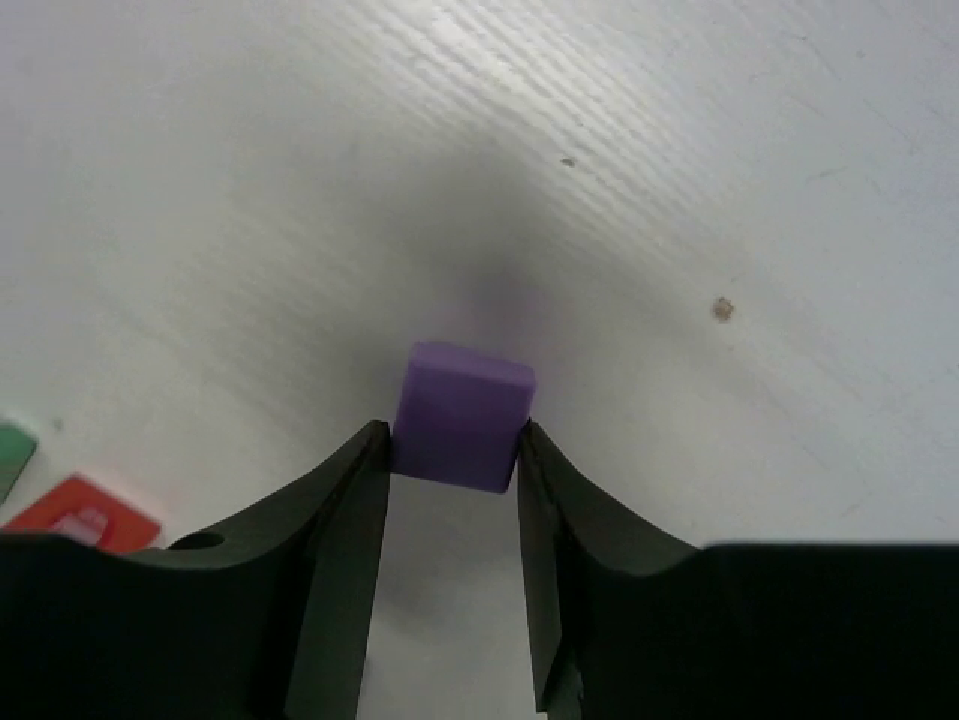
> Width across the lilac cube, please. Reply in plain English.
It measures about 2.8 cm.
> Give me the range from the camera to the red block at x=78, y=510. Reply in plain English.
I'd say 16.3 cm.
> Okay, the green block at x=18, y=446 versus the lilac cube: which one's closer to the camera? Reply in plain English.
It looks like the lilac cube is nearer.
